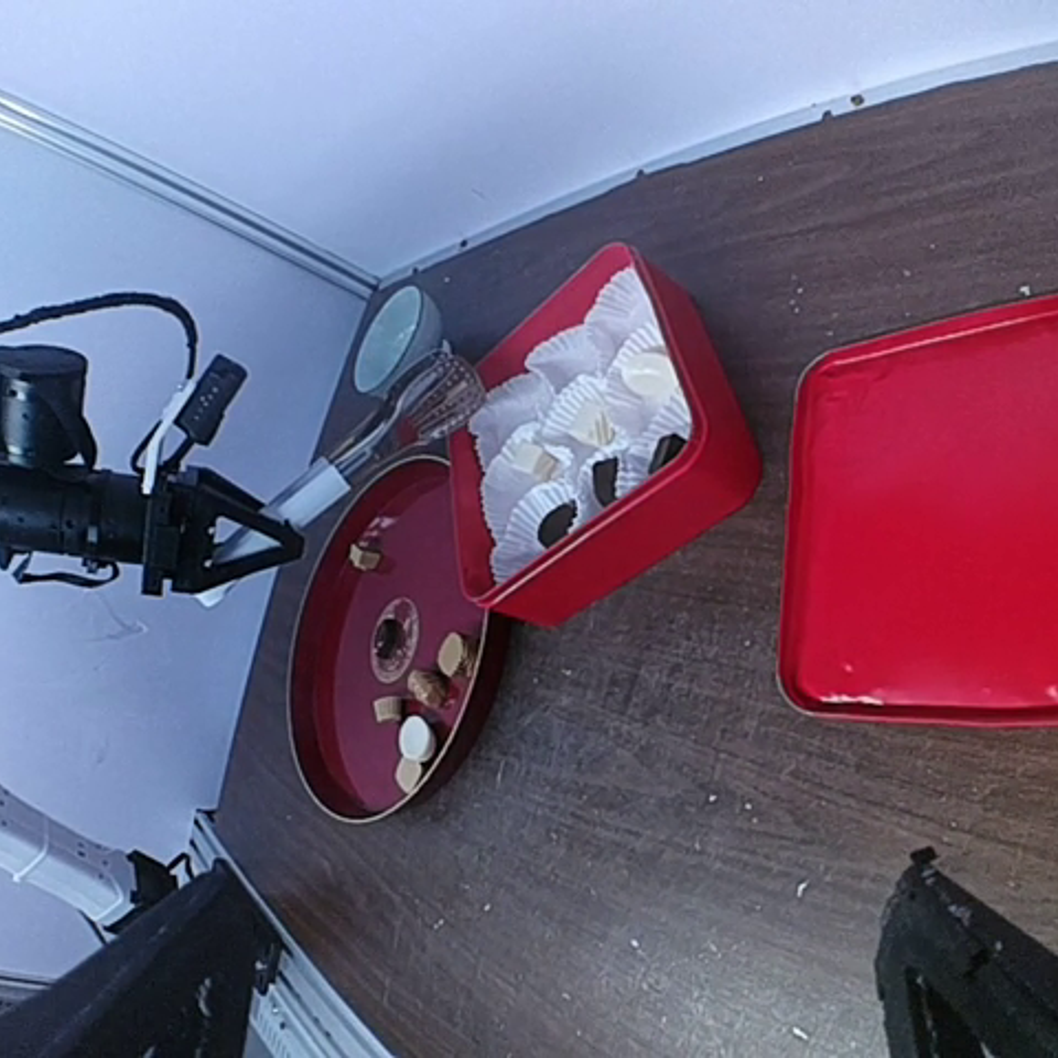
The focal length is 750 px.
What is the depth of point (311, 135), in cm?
65.6
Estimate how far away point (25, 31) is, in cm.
52.1
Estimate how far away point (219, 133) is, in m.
0.676
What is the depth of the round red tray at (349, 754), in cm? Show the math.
Real size ≈ 30.1 cm
Edge pixels: (360, 820), (441, 458)
Size in the image = sqrt((441 - 360)^2 + (820 - 458)^2) = 371 px
Distance = focal length * real size / size in the image = 750 * 30.1 / 371 = 60.8 cm
